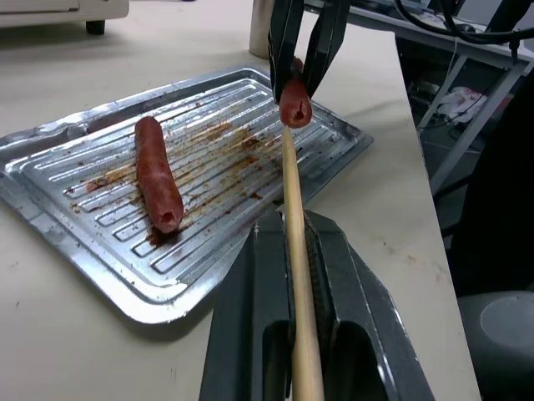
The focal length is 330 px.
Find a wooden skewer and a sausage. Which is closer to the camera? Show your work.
Wooden skewer: pixel (306, 373), depth ≈ 6.0 cm
Sausage: pixel (162, 196), depth ≈ 15.6 cm
Depths: 6.0 < 15.6
Closer: wooden skewer
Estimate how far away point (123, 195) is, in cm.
17.4
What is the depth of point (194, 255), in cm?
15.4
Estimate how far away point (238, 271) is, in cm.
7.2
